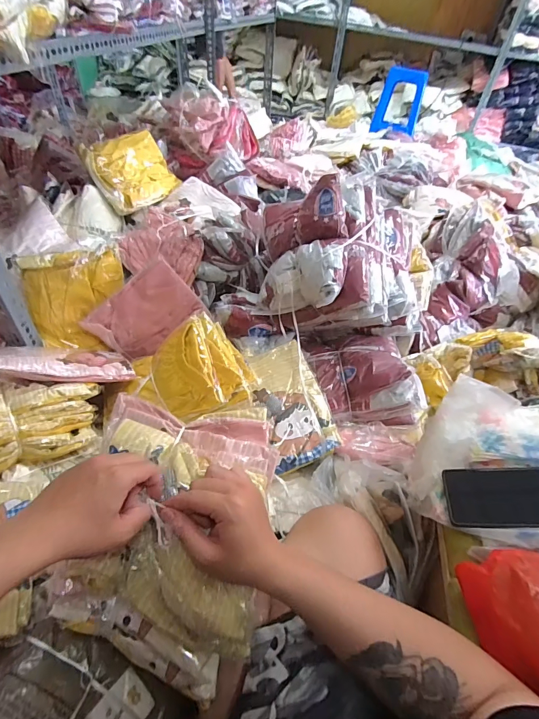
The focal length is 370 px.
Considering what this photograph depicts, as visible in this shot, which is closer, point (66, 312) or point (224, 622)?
point (224, 622)

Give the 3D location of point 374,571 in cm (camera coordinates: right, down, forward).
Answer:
(13.7, 27.7, 48.9)

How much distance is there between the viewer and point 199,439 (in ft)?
1.729

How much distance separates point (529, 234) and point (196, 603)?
1579 millimetres

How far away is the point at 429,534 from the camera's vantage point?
1.905 feet

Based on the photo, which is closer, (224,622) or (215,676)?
(224,622)

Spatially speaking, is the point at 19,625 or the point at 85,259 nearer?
the point at 19,625

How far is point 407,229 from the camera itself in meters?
0.991

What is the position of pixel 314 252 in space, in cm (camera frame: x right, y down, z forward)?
(9.6, -22.9, 79.6)

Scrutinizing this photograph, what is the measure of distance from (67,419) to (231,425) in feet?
1.154

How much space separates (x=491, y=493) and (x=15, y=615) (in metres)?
0.682

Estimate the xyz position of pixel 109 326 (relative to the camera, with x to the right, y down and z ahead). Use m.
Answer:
(-0.378, -0.077, 0.879)

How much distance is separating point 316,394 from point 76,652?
0.555m

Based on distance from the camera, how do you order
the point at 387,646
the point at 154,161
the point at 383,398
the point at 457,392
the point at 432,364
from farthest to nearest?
1. the point at 154,161
2. the point at 432,364
3. the point at 383,398
4. the point at 457,392
5. the point at 387,646

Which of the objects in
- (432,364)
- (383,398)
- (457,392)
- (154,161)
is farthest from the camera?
(154,161)

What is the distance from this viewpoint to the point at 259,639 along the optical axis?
441 millimetres

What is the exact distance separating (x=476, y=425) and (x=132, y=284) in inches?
29.40

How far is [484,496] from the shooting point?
1.989 feet

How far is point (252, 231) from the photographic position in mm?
1037

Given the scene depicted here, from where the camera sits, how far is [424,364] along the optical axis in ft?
3.070

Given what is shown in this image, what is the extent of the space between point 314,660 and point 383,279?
71.0 cm

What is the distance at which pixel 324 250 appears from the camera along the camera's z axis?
0.789 metres

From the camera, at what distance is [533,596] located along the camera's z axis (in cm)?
37.3
